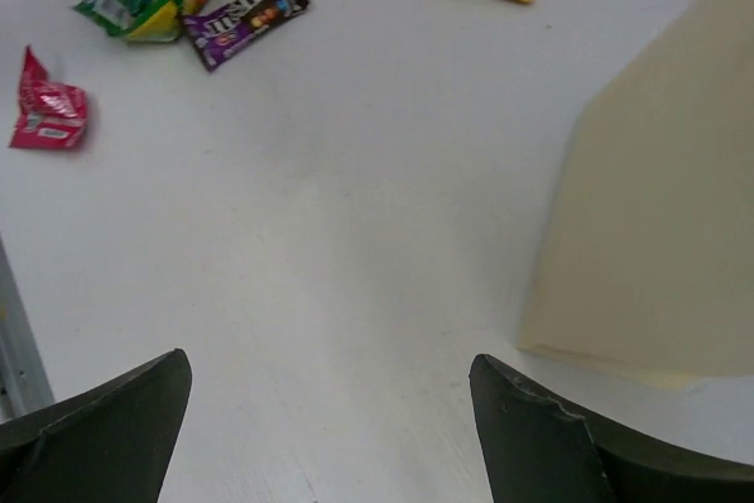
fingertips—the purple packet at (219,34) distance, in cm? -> Close to 43.6 cm.
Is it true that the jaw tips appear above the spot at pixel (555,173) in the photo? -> No.
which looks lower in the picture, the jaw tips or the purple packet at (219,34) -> In the picture, the jaw tips appear lower than the purple packet at (219,34).
